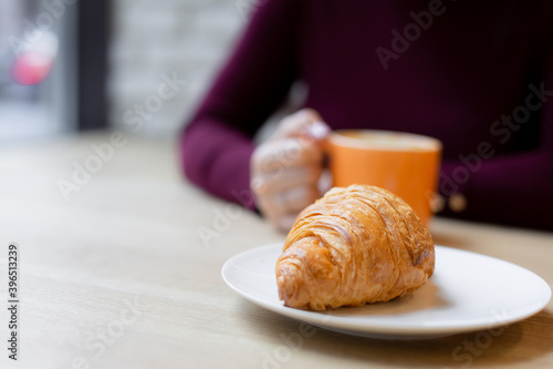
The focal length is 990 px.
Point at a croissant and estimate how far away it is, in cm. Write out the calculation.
Position in the image: (354, 250)
Edges: (275, 273), (427, 231)
Span in pixels = √((427 - 275)² + (273 - 231)²) = 158 px
Physical span ≈ 9.8 cm
Distance = focal length · physical span / span in pixels = 990 · 9.8 / 158 = 61.4 cm
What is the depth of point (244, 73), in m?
1.136
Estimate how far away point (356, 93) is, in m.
1.105
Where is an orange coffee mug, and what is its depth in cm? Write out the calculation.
Position in the image: (387, 164)
Edges: (326, 144), (437, 180)
Span in pixels = √((437 - 326)² + (180 - 144)²) = 117 px
Physical span ≈ 9.6 cm
Distance = focal length · physical span / span in pixels = 990 · 9.6 / 117 = 81.2 cm
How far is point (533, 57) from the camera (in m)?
1.038
